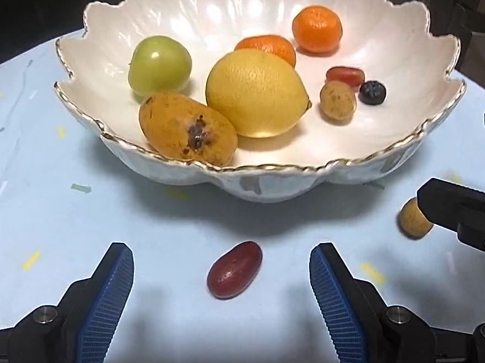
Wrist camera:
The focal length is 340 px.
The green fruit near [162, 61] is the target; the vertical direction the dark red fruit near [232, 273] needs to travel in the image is up.
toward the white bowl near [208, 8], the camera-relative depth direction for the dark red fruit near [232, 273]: farther
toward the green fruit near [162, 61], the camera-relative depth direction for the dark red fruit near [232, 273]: farther
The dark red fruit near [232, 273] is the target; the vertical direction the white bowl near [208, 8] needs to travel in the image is down.
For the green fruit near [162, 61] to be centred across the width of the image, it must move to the right.
